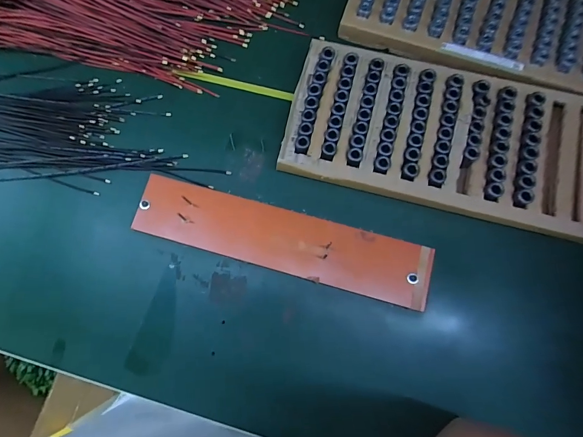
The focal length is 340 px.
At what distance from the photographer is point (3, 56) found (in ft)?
1.43

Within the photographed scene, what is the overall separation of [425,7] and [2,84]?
575mm

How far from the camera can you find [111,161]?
1.335ft

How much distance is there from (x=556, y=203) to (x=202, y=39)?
484mm

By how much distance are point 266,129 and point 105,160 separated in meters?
0.21

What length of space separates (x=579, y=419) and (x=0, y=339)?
0.67 meters

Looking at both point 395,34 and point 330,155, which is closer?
point 330,155

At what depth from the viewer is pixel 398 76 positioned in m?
0.42

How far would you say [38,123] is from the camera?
0.41m

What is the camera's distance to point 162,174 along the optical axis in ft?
1.32

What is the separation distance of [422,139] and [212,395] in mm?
369

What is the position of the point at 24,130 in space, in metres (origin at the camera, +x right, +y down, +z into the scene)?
(-0.345, -0.113, 0.403)

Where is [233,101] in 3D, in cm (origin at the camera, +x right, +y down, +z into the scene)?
(-7.8, -15.4, 43.6)

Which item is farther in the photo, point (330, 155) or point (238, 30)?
point (238, 30)

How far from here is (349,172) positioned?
15.76 inches

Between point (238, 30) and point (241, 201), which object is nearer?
point (241, 201)

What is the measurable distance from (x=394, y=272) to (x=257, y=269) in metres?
0.16

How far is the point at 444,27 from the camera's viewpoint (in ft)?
1.46

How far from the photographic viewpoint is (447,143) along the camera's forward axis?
0.40 m

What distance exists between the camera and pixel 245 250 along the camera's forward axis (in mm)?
394

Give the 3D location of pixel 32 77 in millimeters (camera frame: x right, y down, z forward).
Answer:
(-357, -194, 431)
